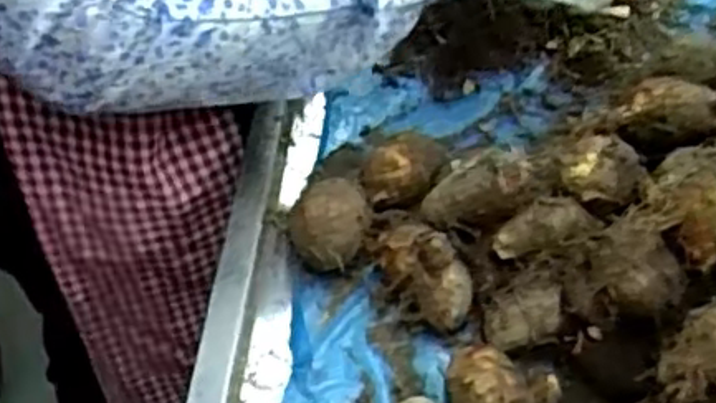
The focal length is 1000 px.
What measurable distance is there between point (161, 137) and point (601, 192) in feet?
0.867

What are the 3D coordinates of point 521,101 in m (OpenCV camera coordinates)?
(0.110, -0.067, 0.676)

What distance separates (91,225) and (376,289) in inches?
8.11

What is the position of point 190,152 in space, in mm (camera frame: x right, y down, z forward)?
(-105, -31, 628)

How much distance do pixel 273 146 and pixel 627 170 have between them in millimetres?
215

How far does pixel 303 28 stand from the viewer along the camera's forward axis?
20.53 inches

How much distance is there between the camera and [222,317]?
0.534 m

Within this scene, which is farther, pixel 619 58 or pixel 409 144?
pixel 619 58

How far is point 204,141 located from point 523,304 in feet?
0.766

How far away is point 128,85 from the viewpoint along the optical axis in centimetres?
49.5

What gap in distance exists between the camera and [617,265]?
43.7 centimetres

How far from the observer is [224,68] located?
0.511 metres

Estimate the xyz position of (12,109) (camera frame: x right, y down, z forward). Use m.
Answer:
(-0.207, -0.055, 0.594)

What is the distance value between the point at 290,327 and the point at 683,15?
0.391 metres

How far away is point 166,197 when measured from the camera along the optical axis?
2.061 ft

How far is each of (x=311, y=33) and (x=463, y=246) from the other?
0.140m

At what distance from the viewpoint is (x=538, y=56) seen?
69.9 centimetres

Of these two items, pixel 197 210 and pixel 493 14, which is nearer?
pixel 197 210

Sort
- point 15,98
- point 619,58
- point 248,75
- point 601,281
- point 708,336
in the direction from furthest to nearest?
1. point 619,58
2. point 15,98
3. point 248,75
4. point 601,281
5. point 708,336

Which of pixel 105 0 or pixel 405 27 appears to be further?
pixel 405 27

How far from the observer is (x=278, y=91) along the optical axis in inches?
21.71

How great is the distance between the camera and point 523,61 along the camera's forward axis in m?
0.699

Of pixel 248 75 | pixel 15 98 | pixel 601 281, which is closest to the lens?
pixel 601 281
